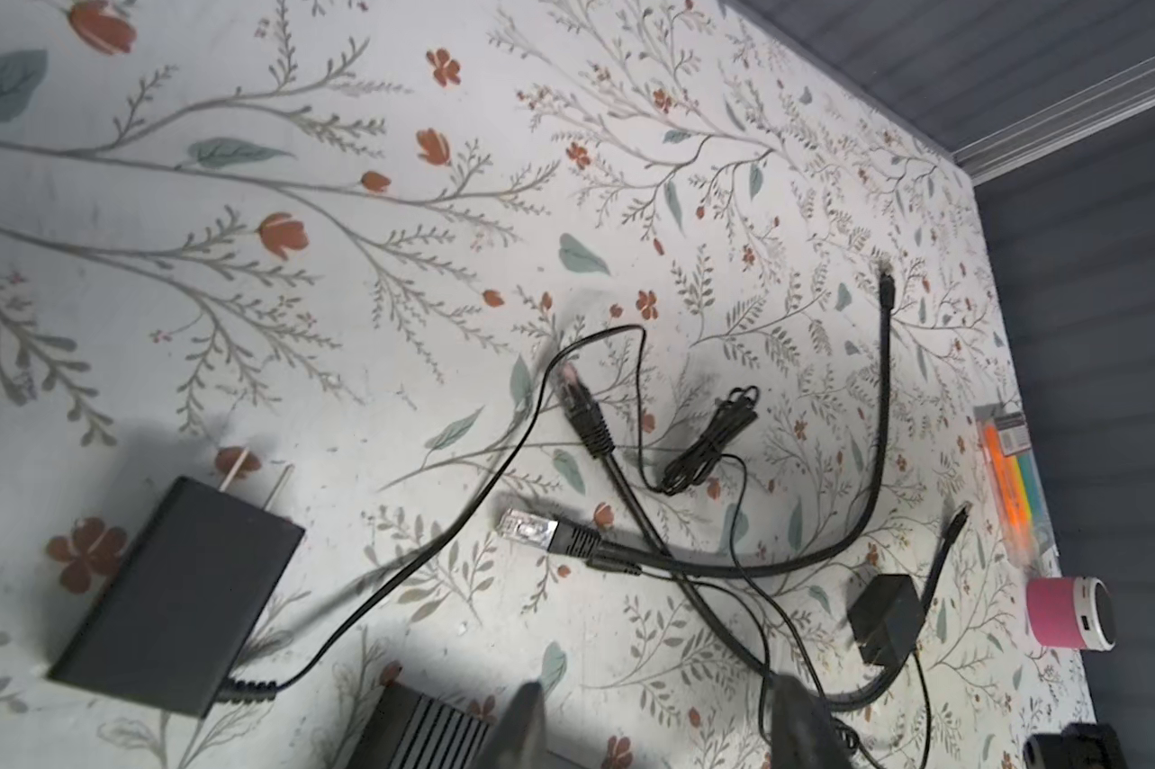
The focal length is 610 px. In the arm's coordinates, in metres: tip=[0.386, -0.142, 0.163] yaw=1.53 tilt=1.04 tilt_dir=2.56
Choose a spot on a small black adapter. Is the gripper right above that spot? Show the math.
Small black adapter: pixel (156, 645)
Spot straight below the gripper: (351, 666)
Gap right in the picture: about -0.055 m
Gap up in the picture: about 0.009 m
Picture right, in the arm's axes = (cos(yaw), sin(yaw)) = (cos(1.53), sin(1.53)) = (0.041, 0.999)
Picture up, in the arm's axes = (-sin(yaw), cos(yaw)) = (-0.999, 0.041)
Move = gap right * picture right + gap up * picture up = -0.055 * (0.041, 0.999) + 0.009 * (-0.999, 0.041) = (-0.011, -0.055) m
Target = tip + move = (0.386, -0.142) + (-0.011, -0.055) = (0.375, -0.197) m
Length of the move = sqrt((-0.011)^2 + (-0.055)^2) = 0.056 m
Lined up (within 0.02 m)? 0.056 >= 0.02, so no
